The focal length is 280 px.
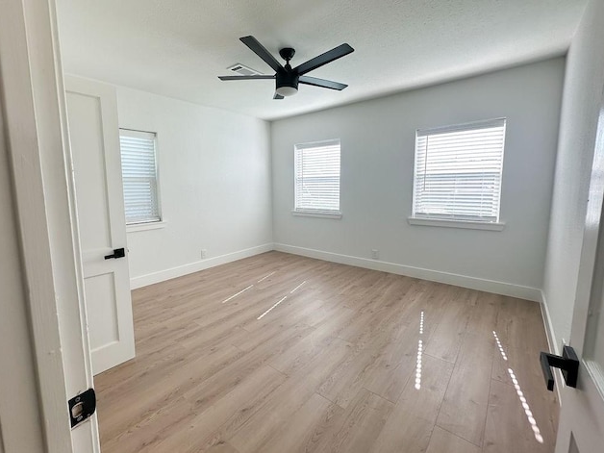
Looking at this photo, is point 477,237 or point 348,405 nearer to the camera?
point 348,405

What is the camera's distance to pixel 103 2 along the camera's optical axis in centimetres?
193

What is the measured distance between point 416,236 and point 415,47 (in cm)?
232

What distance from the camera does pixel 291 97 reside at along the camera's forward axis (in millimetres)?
3966

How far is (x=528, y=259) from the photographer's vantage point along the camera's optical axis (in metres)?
3.16

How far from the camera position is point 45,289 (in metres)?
0.44

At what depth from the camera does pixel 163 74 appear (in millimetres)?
3132

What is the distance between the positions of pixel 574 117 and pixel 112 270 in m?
3.70

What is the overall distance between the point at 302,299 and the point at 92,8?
3152 millimetres

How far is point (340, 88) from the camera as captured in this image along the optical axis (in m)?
2.91

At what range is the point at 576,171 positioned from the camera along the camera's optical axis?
1.92 meters

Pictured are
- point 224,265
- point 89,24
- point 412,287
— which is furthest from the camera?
point 224,265

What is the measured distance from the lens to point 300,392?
1.83 meters

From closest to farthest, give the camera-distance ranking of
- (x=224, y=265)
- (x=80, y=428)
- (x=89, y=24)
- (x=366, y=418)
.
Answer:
(x=80, y=428) → (x=366, y=418) → (x=89, y=24) → (x=224, y=265)

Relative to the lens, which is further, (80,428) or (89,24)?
(89,24)

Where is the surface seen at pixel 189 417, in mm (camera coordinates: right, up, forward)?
(-665, -1135, 1645)

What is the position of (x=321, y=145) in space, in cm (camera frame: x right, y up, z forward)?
(35, 143, 491)

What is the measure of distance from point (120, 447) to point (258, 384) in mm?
797

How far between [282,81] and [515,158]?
107 inches

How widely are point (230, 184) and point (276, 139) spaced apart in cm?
136

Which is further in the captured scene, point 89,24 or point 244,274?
point 244,274

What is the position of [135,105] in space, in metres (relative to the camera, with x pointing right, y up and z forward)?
(-2.16, 1.57, 3.60)

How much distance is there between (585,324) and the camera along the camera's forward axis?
2.11ft
